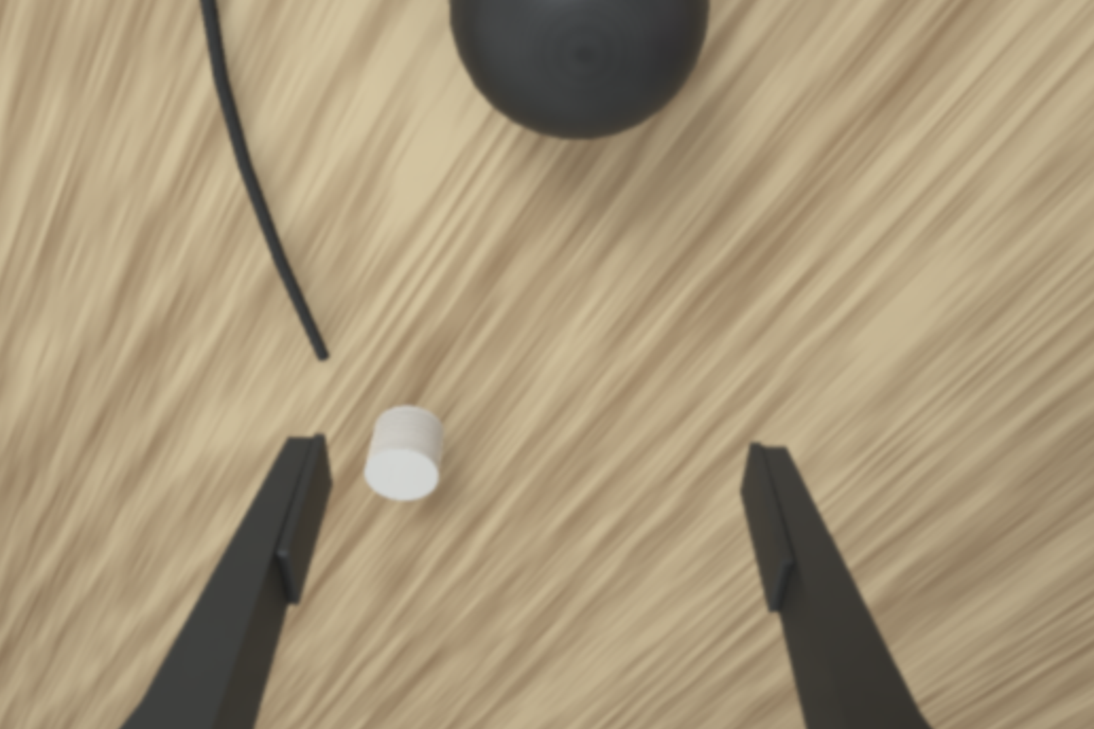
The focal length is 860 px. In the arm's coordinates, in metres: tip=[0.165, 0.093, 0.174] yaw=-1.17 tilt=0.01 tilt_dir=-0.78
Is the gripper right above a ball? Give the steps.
Ball: pixel (579, 5)
Spot straight below the gripper: (540, 110)
Error right in the image ≈ 0.008 m
Error up in the image ≈ 0.052 m
Image right, in the arm's axes = (cos(yaw), sin(yaw)) = (cos(-1.17), sin(-1.17)) = (0.390, -0.921)
Image up, in the arm's axes = (-sin(yaw), cos(yaw)) = (0.921, 0.390)
Move = error right × image right + error up × image up = 0.008 × (0.390, -0.921) + 0.052 × (0.921, 0.390) = (0.051, 0.013) m
New position = tip + move = (0.165, 0.093) + (0.051, 0.013) = (0.216, 0.106) m
Length of the move = √(0.051² + 0.013²) = 0.053 m
Lined up (within 0.02 m)? 0.053 ≥ 0.02, so no
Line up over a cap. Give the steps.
Cap: pixel (406, 454)
Spot straight below the gripper: (540, 110)
Error right in the image ≈ -0.047 m
Error up in the image ≈ -0.130 m
Image right, in the arm's axes = (cos(yaw), sin(yaw)) = (cos(-1.17), sin(-1.17)) = (0.390, -0.921)
Image up, in the arm's axes = (-sin(yaw), cos(yaw)) = (0.921, 0.390)
Move = error right × image right + error up × image up = -0.047 × (0.390, -0.921) + (-0.130) × (0.921, 0.390) = (-0.138, -0.007) m
New position = tip + move = (0.165, 0.093) + (-0.138, -0.007) = (0.027, 0.086) m
Length of the move = √((-0.138)² + (-0.007)²) = 0.138 m
Already lined up (within 0.02 m)? 0.138 ≥ 0.02, so no
